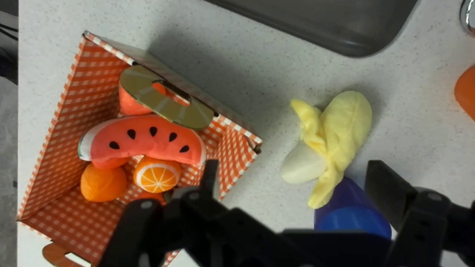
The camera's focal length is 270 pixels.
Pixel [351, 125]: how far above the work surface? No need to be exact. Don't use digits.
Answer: five centimetres
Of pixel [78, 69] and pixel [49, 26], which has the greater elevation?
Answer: pixel [78, 69]
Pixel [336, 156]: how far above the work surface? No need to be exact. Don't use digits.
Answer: six centimetres
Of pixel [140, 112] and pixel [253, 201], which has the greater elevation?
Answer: pixel [140, 112]
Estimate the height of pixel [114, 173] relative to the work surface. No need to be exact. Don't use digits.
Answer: four centimetres
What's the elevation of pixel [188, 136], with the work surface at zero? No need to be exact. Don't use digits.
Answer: four centimetres
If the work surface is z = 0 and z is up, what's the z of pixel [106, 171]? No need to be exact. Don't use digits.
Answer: four centimetres
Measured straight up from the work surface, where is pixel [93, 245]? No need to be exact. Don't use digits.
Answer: eight centimetres
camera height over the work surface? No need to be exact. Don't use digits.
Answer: thirty-one centimetres
